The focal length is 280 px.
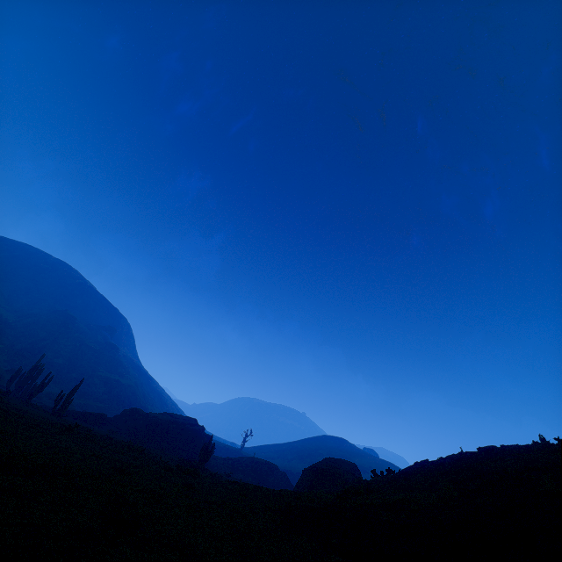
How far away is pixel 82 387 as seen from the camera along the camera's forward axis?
206ft

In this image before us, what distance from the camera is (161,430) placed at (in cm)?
3622

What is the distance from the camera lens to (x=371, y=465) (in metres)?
76.8

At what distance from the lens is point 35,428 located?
40.6ft

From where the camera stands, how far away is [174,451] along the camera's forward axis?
3569 centimetres

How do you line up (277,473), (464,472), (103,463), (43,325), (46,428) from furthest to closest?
(43,325), (277,473), (46,428), (464,472), (103,463)

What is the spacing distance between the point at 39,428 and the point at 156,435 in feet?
86.0

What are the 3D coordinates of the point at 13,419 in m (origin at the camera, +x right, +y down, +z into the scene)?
(-12.37, 6.40, 13.00)

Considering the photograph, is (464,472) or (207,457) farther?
(207,457)

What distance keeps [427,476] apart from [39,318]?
312 feet

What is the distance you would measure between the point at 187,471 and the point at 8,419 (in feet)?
27.9

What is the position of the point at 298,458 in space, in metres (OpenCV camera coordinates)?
(4.67, 48.45, 76.56)

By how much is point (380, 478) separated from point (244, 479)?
109ft

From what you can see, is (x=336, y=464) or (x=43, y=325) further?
(x=43, y=325)

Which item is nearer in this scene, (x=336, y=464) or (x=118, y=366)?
(x=336, y=464)

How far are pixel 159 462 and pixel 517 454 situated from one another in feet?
62.2

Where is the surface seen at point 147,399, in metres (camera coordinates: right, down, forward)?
(-37.55, 33.34, 79.31)

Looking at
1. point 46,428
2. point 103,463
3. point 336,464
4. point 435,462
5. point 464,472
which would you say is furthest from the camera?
point 336,464

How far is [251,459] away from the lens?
4669cm

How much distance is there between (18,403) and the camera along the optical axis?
26.2 m

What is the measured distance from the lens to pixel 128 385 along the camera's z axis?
72688 mm

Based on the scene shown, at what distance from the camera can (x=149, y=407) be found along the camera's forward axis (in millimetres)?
74500

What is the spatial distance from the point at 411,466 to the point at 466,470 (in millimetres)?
3030
